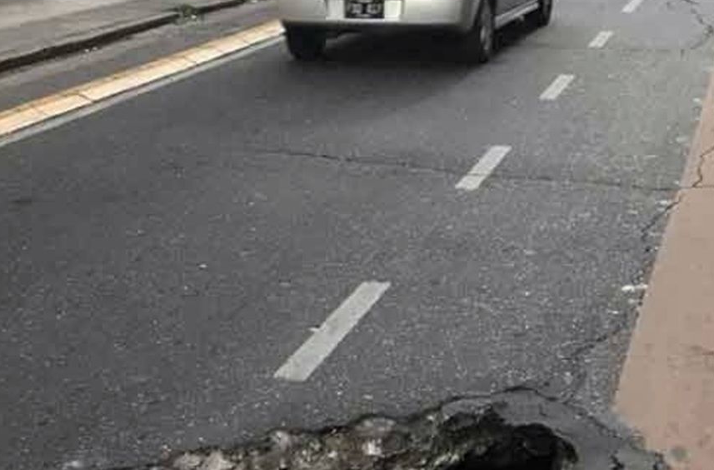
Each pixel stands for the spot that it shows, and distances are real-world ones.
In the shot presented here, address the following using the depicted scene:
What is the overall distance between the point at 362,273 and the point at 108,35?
25.8 ft

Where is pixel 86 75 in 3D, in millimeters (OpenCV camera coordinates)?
(-2296, -1356, 11431)

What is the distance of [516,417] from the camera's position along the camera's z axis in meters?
4.60

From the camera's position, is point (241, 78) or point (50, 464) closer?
point (50, 464)

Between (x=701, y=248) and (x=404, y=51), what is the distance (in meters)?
6.44

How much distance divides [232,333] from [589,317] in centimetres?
150

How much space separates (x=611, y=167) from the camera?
26.7ft

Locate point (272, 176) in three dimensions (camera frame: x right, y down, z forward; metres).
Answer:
(-0.50, -0.35, 7.86)

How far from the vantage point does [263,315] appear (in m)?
5.60

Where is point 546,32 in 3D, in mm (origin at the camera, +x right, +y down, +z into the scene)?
(1998, -2136, 13886)

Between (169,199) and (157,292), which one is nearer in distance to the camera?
(157,292)

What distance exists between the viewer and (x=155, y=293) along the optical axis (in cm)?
587

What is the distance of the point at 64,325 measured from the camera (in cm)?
551

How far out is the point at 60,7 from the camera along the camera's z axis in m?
15.0

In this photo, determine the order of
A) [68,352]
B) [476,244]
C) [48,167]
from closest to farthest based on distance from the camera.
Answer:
[68,352]
[476,244]
[48,167]

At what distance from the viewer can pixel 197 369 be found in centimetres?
503

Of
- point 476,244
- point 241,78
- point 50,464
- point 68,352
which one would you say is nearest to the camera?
point 50,464

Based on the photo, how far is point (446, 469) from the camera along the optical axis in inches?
173

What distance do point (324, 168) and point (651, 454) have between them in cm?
404

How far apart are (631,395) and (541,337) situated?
2.03 feet

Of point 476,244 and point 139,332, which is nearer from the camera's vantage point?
point 139,332

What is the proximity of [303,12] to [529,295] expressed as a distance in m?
6.14

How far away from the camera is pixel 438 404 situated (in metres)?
4.69
